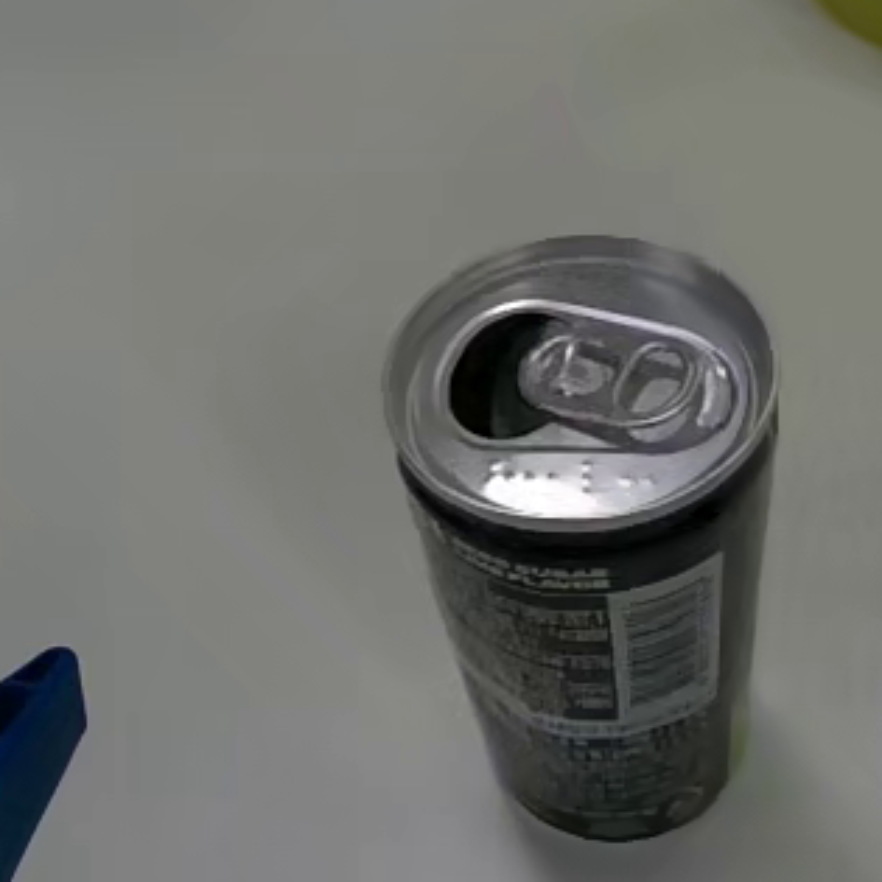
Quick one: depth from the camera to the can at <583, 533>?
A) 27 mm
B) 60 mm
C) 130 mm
C
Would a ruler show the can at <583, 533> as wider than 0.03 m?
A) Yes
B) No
A
